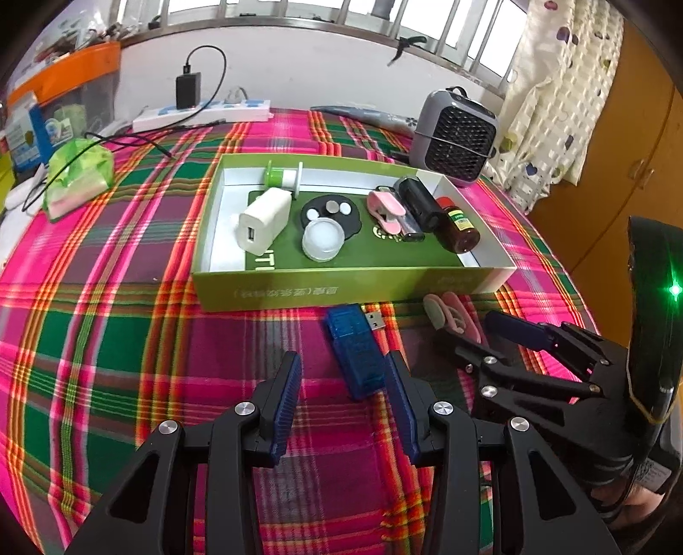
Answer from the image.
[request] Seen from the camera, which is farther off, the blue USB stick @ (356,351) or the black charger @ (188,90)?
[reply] The black charger.
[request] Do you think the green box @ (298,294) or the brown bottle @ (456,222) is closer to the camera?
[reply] The green box.
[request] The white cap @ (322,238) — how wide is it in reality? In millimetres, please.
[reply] 27 mm.
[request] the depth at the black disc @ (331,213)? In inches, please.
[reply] 7 in.
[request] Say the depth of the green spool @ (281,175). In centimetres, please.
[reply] 20 cm.
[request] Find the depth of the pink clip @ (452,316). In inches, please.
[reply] 7 in.
